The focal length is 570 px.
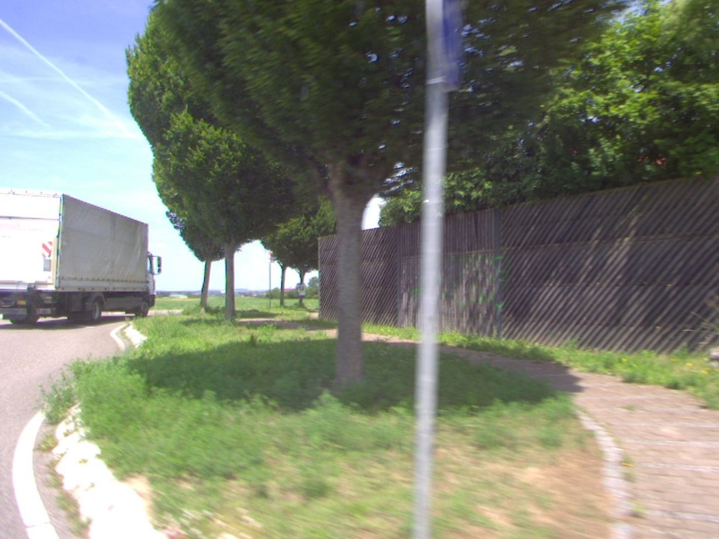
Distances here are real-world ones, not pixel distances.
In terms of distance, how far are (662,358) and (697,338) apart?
2.12ft

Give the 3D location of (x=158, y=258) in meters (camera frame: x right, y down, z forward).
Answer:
(-8.22, -0.45, 24.55)

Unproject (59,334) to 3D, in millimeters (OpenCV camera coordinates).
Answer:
(-7197, 1521, 14650)

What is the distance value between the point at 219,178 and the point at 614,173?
8.28 meters

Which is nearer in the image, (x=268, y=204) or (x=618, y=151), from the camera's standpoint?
(x=618, y=151)

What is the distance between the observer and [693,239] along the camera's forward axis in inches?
358

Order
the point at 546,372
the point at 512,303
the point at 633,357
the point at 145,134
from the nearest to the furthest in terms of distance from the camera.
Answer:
the point at 546,372 → the point at 633,357 → the point at 512,303 → the point at 145,134

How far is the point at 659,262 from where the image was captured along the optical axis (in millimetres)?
9566

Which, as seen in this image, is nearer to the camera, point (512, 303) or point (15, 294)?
point (512, 303)

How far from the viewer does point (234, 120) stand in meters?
5.99

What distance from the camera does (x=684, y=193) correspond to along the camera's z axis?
919 centimetres

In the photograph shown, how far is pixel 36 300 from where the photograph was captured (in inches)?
639

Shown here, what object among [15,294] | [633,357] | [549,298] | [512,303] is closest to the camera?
[633,357]

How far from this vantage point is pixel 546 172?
11787 millimetres

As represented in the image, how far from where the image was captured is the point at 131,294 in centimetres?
2265

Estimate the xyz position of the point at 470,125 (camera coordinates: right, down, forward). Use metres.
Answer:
(1.09, -1.37, 5.58)

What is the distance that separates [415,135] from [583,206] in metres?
6.85

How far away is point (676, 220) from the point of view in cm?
936

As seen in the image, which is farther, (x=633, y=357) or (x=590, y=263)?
(x=590, y=263)

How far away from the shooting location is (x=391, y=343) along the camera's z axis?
12.5 meters

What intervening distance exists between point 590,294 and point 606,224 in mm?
1325

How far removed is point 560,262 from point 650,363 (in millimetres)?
2965

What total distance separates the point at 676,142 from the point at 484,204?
186 inches
